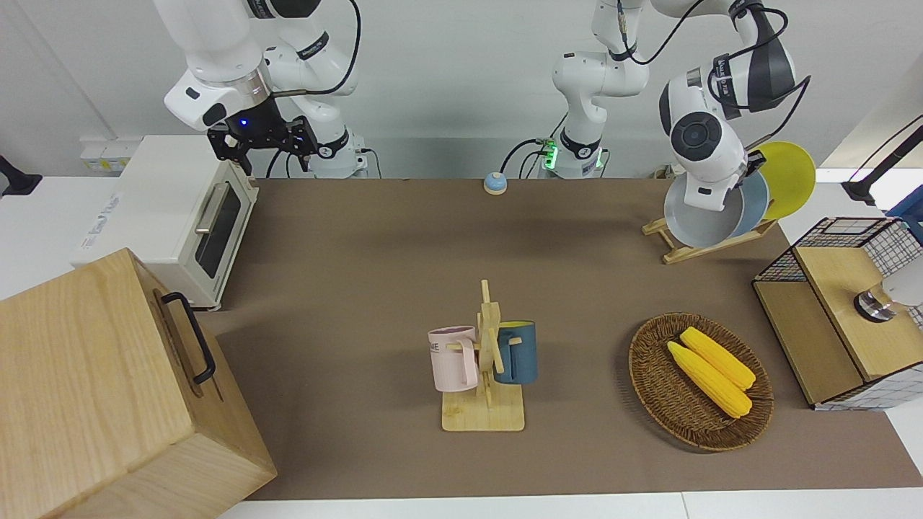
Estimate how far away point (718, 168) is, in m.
0.70
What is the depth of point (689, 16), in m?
0.78
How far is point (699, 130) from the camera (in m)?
0.66
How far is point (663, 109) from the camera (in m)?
0.74
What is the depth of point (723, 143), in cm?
65.5
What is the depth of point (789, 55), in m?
0.64
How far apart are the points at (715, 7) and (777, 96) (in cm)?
20.5
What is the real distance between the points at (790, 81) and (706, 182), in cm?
19.0
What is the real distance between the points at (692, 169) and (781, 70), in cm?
17.1
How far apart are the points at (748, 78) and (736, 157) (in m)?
0.12
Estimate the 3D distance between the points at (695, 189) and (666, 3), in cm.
32.8
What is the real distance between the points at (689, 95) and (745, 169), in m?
0.22
